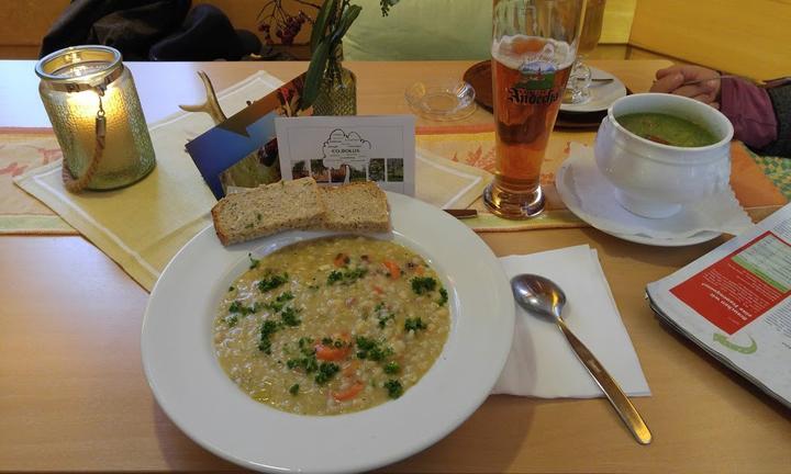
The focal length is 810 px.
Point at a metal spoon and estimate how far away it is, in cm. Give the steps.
Location: (550, 308)
Edge pixels: (522, 275), (649, 442)
Span in the image = sqrt((649 - 522)^2 + (442 - 275)^2) = 210 px
Real span: about 16.5 cm
Distance = focal length * real span / span in the image = 810 * 16.5 / 210 = 63.6 cm
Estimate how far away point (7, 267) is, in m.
0.686
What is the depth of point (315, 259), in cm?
66.3
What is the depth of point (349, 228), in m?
0.681
